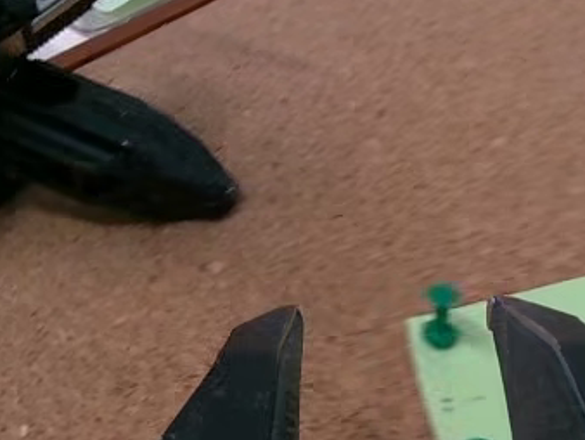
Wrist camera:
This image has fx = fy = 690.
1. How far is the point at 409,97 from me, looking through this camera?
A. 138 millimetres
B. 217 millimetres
B.
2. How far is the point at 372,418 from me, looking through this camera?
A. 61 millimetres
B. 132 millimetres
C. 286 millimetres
B.
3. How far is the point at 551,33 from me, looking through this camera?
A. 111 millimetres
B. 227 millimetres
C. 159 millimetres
B.
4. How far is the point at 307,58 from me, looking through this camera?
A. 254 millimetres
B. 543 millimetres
A.
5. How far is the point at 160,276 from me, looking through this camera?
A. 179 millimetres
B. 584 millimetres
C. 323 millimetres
A.
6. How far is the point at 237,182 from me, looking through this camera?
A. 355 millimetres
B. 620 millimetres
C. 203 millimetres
C.
